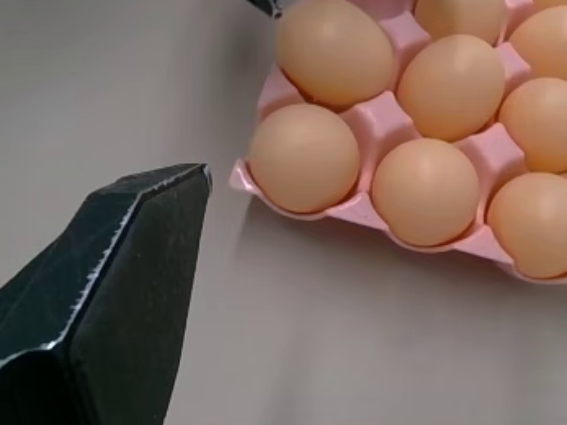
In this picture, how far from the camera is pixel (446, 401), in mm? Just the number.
213
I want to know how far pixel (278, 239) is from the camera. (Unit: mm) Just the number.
242
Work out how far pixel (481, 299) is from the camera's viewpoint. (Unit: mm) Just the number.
234
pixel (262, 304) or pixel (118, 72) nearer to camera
pixel (262, 304)
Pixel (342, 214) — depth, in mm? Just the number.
217
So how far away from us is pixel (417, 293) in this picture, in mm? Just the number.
234
